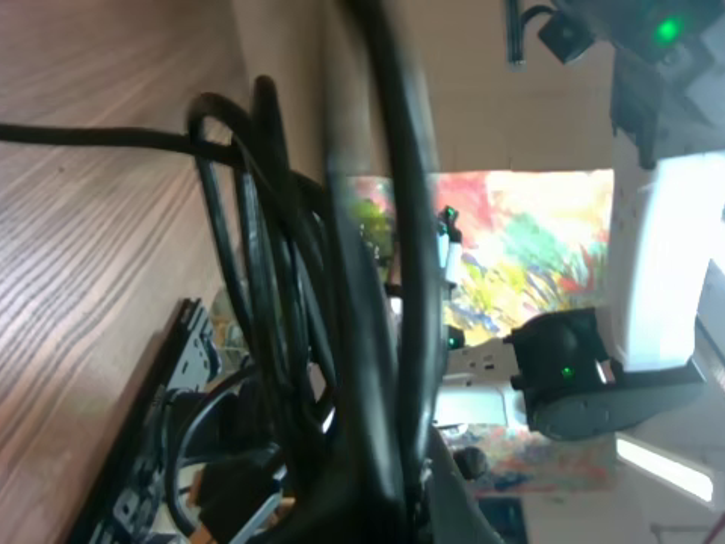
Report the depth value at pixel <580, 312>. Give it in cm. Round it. ~41 centimetres.
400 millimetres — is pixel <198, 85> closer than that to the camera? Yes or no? No.
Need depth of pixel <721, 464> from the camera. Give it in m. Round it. ~3.05 metres.
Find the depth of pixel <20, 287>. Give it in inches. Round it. ~13 inches.
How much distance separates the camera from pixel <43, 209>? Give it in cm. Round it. ~36 centimetres.
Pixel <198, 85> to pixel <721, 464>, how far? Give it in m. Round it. ~3.85 metres.
